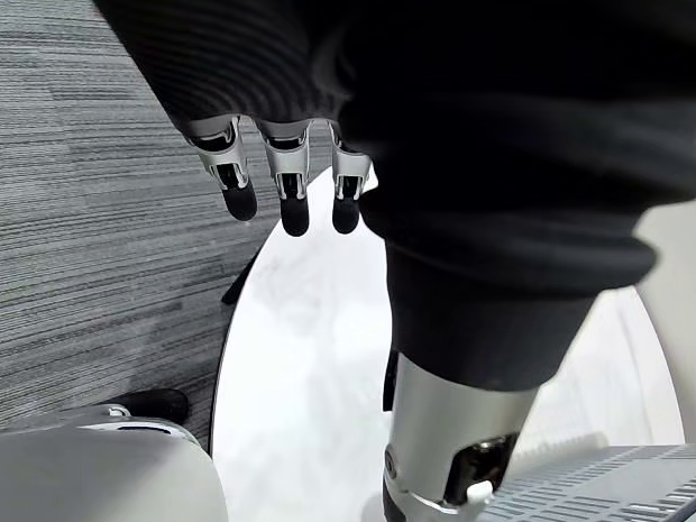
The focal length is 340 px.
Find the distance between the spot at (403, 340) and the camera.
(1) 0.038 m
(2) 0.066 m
(2)
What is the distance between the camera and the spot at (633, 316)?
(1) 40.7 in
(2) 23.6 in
(2)
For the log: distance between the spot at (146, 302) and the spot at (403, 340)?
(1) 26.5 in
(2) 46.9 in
(1)
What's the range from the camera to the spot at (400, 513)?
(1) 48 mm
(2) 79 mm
(2)
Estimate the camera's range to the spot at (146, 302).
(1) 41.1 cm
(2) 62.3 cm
(2)
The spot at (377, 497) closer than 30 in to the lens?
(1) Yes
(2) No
(1)
